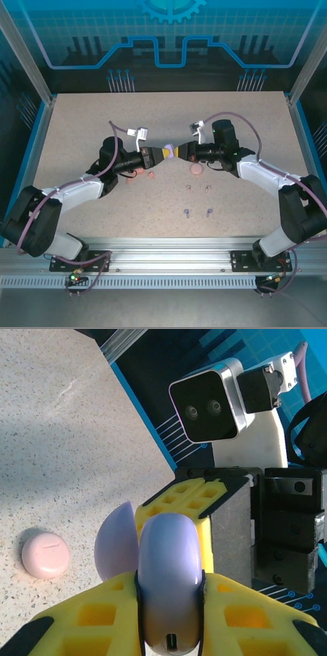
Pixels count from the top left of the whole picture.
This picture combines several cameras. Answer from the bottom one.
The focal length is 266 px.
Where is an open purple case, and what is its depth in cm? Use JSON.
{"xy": [168, 547], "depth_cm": 7.8}
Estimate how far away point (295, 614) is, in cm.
6.4
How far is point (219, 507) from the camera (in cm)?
12.0
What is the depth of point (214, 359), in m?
0.66
